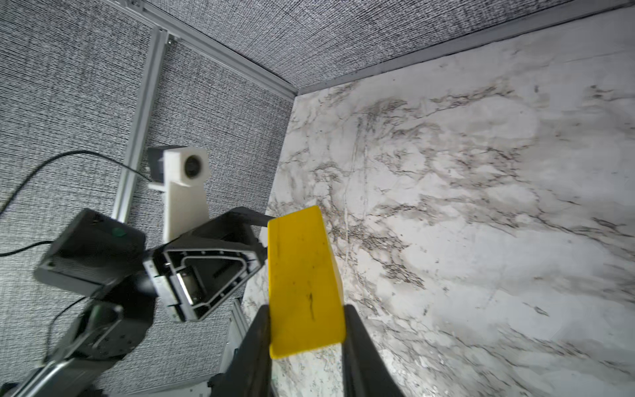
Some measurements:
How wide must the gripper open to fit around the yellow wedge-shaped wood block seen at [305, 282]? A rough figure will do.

I'd put it at 3 cm.

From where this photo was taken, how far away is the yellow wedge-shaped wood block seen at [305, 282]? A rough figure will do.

About 9 cm from the camera.

